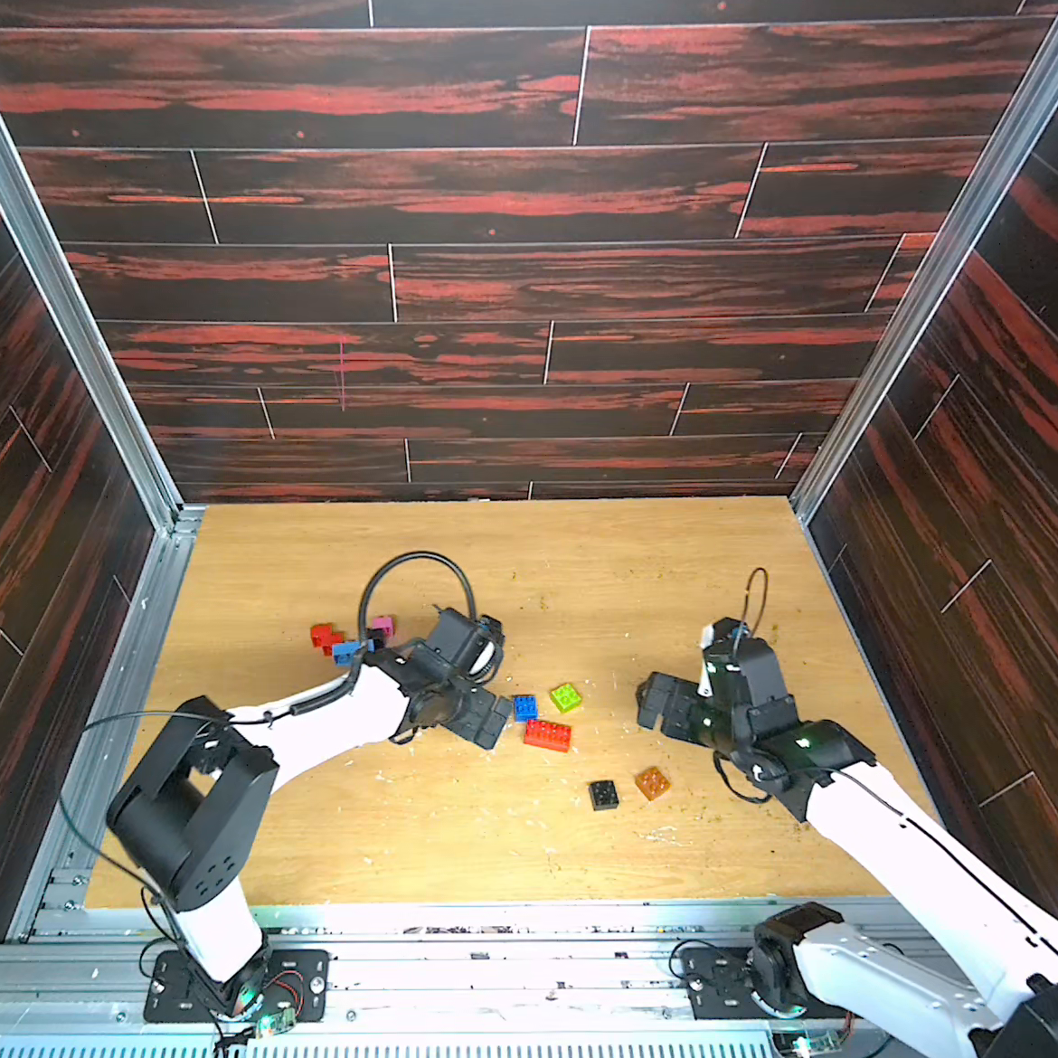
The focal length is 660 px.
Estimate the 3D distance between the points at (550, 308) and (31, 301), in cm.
70.1
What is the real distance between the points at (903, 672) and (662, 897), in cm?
51.4
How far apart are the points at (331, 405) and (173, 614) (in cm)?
43.2
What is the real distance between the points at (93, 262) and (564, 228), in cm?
63.0
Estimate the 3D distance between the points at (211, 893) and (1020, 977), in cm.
53.5
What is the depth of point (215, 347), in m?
0.986
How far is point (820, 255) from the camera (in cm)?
88.4
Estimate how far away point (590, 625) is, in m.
1.101
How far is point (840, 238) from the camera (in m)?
0.867
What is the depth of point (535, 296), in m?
0.918
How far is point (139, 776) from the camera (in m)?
0.487
